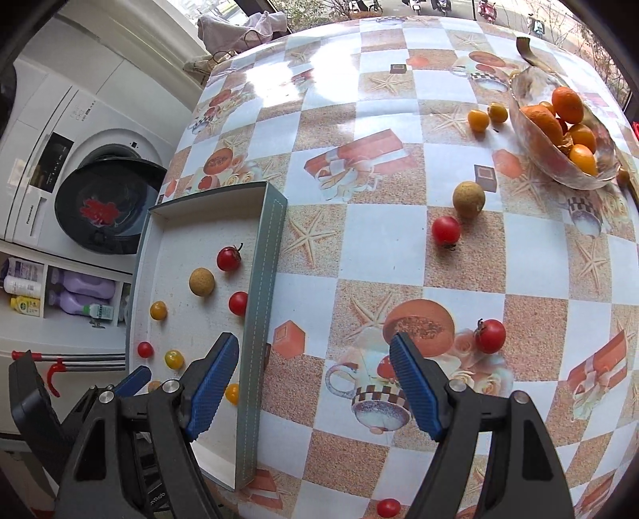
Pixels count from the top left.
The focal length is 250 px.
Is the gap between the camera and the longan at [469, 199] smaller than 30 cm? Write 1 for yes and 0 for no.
1
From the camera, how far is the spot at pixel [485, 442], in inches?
The spot at pixel [485, 442] sits about 5 in away.
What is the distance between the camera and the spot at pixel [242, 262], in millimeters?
Roughly 230 mm from the viewpoint.
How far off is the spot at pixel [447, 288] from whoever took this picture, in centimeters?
About 16 cm.
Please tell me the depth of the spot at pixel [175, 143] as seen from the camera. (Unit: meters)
0.91 m.
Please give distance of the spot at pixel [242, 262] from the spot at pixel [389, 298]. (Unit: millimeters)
That's roughly 139 mm.
